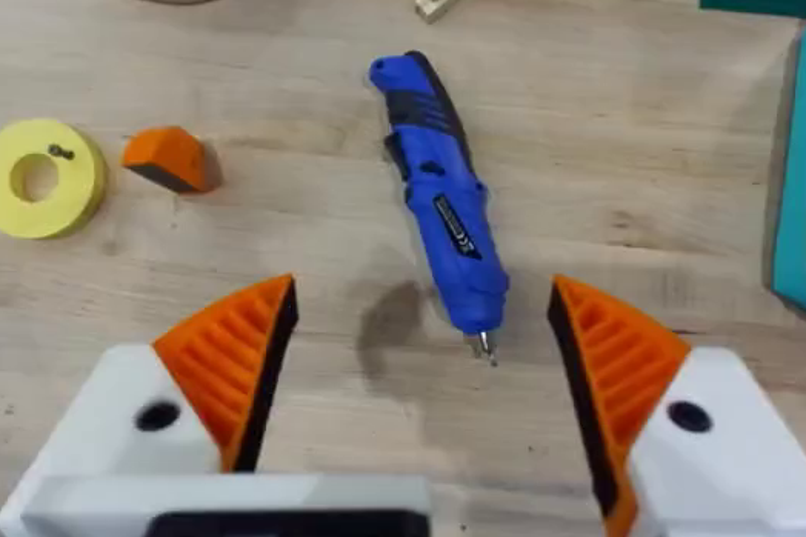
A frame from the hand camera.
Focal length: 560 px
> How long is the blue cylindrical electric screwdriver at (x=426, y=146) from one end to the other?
198mm
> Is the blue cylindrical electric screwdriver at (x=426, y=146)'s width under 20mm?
Nope
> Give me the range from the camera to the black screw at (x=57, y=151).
395mm
